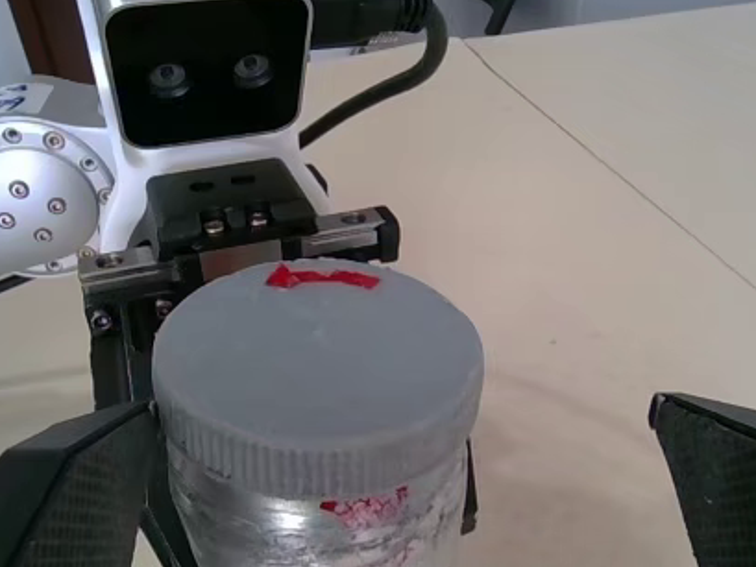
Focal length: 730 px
the grey lid physical width: 1.7 inches
the grey lid camera depth: 3.8 inches
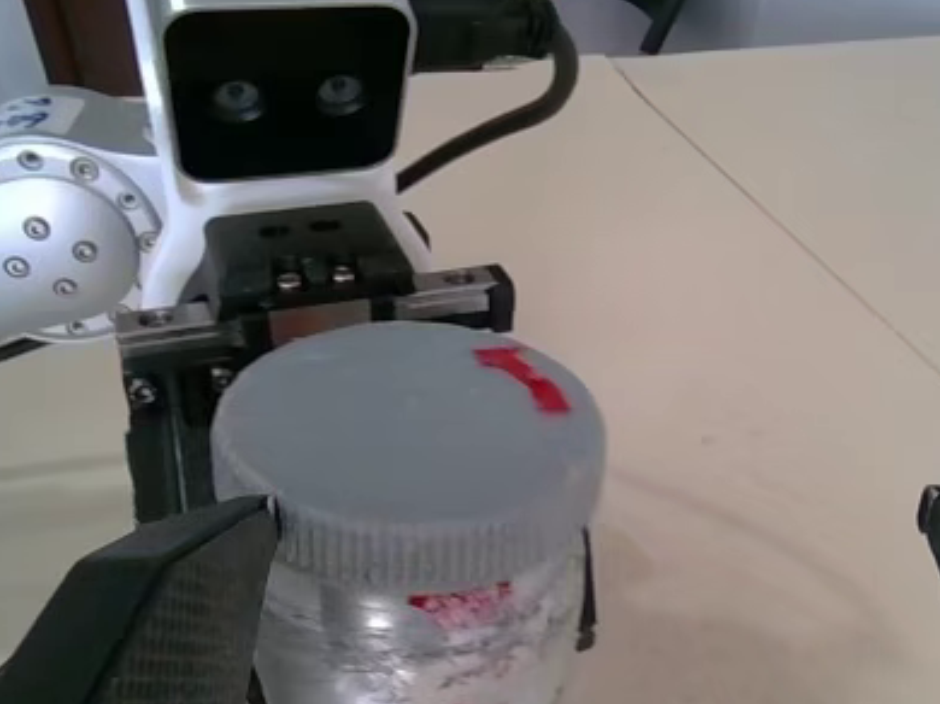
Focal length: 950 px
the grey lid camera depth: 4.4 inches
